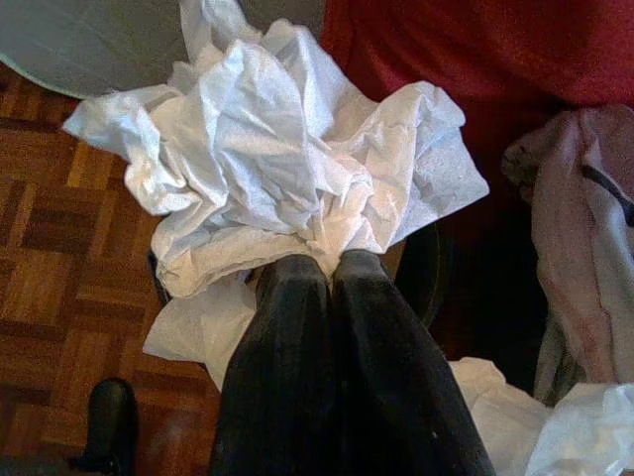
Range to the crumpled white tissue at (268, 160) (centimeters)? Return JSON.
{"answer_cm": 9.5}

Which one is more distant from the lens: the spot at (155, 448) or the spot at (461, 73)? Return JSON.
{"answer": "spot at (155, 448)"}

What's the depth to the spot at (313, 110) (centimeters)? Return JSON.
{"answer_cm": 11.2}

